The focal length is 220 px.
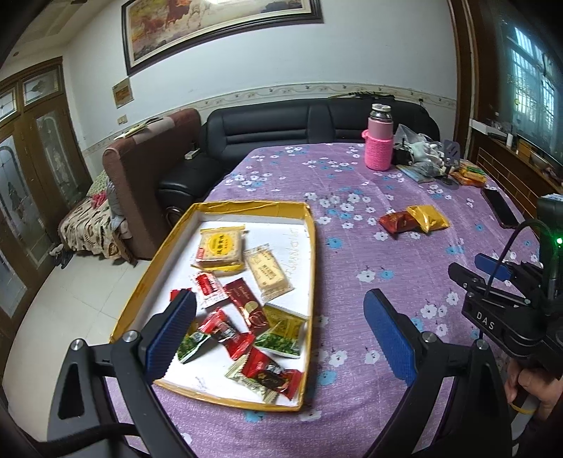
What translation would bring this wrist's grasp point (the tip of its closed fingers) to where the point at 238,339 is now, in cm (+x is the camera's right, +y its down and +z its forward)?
(-4.4, 8.2, 8.2)

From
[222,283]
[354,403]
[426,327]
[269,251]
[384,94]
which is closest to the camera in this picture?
[354,403]

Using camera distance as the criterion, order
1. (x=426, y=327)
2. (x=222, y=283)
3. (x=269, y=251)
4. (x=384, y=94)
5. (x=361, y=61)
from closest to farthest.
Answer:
(x=426, y=327) → (x=222, y=283) → (x=269, y=251) → (x=361, y=61) → (x=384, y=94)

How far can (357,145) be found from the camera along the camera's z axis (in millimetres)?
667

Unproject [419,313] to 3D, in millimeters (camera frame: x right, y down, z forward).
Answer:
(180, 103, 220)

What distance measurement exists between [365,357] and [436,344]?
0.541ft

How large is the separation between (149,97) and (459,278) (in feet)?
7.846

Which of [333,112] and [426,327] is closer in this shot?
[426,327]

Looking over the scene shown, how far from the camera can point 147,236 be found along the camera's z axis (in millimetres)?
1258

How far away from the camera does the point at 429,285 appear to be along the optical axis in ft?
0.812

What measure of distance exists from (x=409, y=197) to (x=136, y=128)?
1.411 metres

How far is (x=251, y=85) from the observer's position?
4.710 feet

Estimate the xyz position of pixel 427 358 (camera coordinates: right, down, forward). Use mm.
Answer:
(53, 45, 54)

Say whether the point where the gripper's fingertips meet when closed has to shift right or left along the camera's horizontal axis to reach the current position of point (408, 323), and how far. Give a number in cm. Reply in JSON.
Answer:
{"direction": "right", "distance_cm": 5.6}

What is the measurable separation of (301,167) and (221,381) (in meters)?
0.544

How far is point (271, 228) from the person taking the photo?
378mm

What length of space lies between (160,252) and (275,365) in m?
0.229

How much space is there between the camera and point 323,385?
175 mm

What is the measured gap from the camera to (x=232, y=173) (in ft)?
1.911

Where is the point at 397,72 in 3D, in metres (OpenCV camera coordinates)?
(0.923, -1.244, 1.150)

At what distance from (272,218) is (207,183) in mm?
1094

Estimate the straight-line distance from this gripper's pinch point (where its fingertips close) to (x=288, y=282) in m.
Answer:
0.151

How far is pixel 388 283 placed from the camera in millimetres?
265

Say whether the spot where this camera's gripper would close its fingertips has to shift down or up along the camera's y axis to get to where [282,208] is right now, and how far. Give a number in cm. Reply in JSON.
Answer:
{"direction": "up", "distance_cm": 7.5}

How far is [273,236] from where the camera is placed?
1.192ft

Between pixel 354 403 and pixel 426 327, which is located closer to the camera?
pixel 354 403

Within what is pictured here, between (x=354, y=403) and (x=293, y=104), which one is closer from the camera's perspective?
(x=354, y=403)
